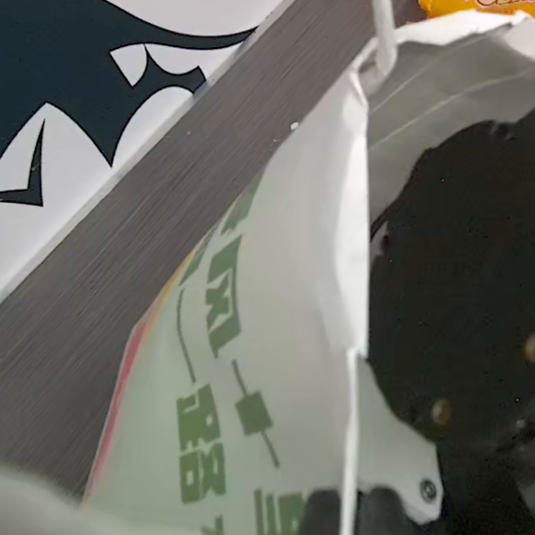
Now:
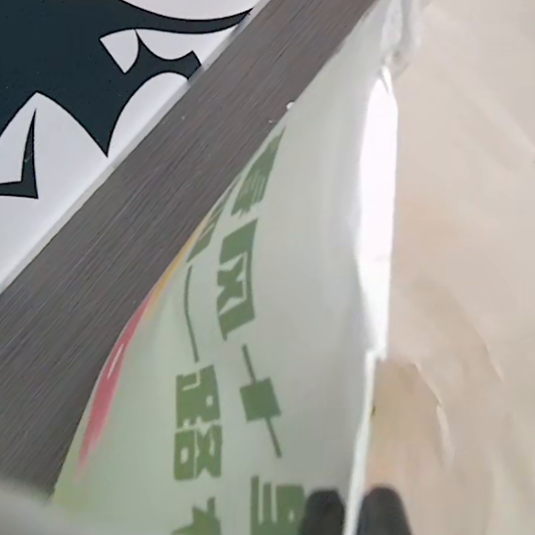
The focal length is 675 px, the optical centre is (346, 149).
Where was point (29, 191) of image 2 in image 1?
[35, 199]
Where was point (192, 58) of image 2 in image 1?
[198, 73]
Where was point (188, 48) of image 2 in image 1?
[194, 63]
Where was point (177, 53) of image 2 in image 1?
[183, 68]
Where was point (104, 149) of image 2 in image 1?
[109, 160]
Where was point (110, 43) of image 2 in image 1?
[120, 57]
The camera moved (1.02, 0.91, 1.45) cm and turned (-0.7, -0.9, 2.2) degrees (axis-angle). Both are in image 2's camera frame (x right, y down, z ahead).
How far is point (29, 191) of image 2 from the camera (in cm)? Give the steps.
In image 1: (35, 199)
Lens distortion: small
Corrected for the turn = (35, 199) rotated by (0.7, 0.9, -2.2) degrees = (50, 202)
Disparity in x = 50 - 29 = 21 px
Pixels from centre = 50 - 346 = -296 px
Depth = (focal length × move right - pixels from centre × move ahead) / disparity = (675 × 1.02 - (-296) × 1.45) / 21 = (688.5 - (-429.2)) / 21 = 1117.7 / 21 = 53.2 cm
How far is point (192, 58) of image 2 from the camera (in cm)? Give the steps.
In image 1: (198, 73)
Lens distortion: small, but non-square pixels can throw off triangulation
Estimated depth ≈ 62.6 cm
